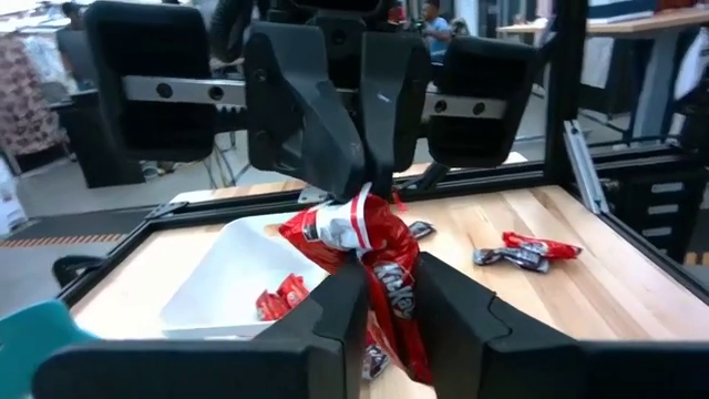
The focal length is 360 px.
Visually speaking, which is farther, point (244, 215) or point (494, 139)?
point (244, 215)

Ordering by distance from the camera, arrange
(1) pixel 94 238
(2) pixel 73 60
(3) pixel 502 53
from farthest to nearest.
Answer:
(2) pixel 73 60, (1) pixel 94 238, (3) pixel 502 53

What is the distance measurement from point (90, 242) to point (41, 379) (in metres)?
3.369

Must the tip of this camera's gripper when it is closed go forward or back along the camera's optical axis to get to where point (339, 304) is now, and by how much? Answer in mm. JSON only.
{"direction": "back", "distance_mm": 39}

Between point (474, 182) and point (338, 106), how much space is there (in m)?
0.532

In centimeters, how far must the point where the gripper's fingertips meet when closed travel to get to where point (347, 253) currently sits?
1.6

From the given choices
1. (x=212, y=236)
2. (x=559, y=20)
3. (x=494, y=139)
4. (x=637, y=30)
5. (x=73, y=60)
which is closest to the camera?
(x=494, y=139)

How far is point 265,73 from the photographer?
134 millimetres

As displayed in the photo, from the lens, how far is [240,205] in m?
0.680

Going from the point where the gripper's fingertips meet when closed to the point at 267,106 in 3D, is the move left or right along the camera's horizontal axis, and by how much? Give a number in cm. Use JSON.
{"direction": "left", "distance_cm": 4.5}

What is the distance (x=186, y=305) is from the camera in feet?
1.132

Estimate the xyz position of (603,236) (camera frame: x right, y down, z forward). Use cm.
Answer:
(31.0, 4.3, 44.9)

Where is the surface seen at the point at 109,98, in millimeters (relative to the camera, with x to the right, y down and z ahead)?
(-95, -40, 136)

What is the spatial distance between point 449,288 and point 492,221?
478mm

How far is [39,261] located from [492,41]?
3380mm

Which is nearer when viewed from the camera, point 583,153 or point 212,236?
point 583,153

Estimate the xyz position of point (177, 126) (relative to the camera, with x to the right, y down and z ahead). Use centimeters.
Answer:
(-7.9, -3.3, 15.7)

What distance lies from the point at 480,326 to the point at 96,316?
53.4cm

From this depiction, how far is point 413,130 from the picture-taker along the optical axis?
6.05 inches

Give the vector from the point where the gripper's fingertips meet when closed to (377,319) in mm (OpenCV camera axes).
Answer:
(-5, 11, -18)

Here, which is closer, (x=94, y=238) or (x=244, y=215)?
(x=244, y=215)

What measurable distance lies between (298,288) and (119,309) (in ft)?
0.818

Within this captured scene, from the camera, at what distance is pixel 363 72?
0.134m

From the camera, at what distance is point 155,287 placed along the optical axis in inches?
19.22

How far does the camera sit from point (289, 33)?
130 millimetres

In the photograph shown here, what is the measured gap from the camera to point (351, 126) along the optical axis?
10.9cm

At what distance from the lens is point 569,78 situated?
52.6cm
